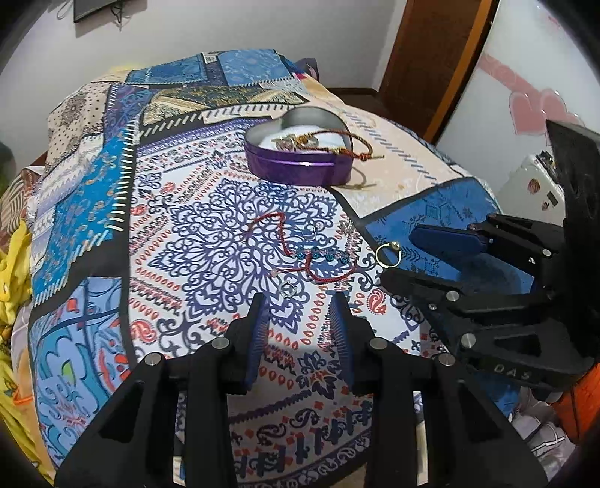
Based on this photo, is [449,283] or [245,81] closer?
[449,283]

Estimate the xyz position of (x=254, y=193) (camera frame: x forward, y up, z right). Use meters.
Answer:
(0.185, 0.040, -0.038)

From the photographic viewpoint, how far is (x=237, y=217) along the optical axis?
16.9 centimetres

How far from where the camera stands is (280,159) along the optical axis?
0.178 meters

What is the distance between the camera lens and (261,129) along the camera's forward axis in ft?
0.664

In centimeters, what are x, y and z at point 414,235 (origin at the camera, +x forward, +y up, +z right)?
(15.8, 0.5, 8.6)

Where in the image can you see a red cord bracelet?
(300,255)

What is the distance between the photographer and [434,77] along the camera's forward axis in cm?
122.4

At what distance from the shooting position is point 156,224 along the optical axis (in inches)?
6.03

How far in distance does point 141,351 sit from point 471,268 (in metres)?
0.227

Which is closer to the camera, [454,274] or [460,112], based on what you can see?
[454,274]

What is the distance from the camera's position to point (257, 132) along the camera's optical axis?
19.9cm

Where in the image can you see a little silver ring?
(288, 289)

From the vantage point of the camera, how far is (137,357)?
0.272ft

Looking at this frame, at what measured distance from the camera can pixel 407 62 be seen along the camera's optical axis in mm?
1342

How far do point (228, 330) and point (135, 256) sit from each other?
0.097 meters

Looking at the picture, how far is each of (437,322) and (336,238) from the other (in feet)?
0.293

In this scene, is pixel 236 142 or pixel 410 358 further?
pixel 236 142
